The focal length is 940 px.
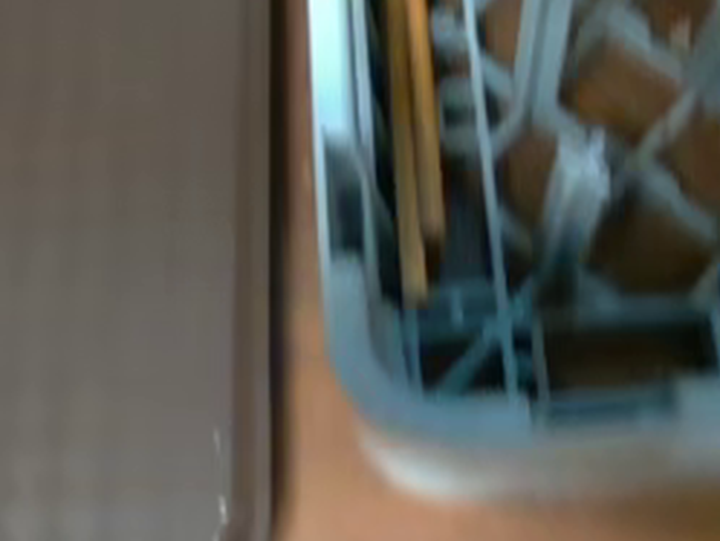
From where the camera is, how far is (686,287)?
282 millimetres

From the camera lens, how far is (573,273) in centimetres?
27.4

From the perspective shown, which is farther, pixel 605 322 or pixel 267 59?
pixel 267 59

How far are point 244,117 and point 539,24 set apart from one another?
0.110 m

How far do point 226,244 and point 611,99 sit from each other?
0.435 ft

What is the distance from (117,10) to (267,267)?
0.115 metres

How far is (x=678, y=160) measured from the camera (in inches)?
11.66

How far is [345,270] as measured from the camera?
21.2 centimetres

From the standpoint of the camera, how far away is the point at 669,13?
30.9cm

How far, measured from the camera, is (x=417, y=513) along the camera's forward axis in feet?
0.906

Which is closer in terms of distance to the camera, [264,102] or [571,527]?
[571,527]

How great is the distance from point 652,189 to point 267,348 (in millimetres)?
126

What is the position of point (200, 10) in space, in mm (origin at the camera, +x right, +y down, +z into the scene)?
(-56, -93, 328)

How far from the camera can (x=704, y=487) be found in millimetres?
271

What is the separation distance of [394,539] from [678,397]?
11.0 cm

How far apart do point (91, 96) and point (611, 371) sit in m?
0.195

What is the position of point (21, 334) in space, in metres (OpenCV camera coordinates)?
(-0.109, 0.020, 0.301)

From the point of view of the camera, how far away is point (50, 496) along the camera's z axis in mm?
285

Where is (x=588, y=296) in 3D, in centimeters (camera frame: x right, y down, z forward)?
(6.7, 0.7, 27.7)

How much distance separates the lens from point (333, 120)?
0.206 m

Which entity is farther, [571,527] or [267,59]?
[267,59]
